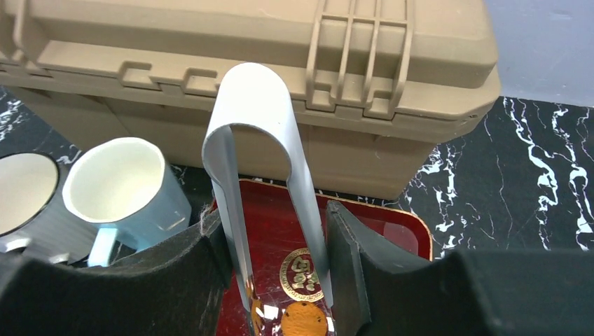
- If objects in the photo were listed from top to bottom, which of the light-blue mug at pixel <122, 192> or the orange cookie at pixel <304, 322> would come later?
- The orange cookie
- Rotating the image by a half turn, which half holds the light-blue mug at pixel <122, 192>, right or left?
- Right
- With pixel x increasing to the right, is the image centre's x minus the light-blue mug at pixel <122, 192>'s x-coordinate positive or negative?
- Positive
